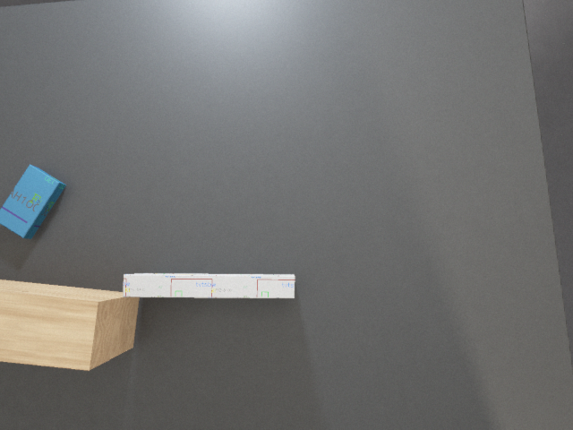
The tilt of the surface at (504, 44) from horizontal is 0 deg.
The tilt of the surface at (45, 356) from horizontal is 0 deg.
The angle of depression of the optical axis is 85 deg.
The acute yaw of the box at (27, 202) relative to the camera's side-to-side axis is 59 deg.
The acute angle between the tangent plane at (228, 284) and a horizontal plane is 0 deg.
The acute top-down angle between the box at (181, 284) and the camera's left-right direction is 0 deg.
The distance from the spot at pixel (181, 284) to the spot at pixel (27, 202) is 20.5 cm.
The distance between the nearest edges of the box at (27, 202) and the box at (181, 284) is 12.6 cm.
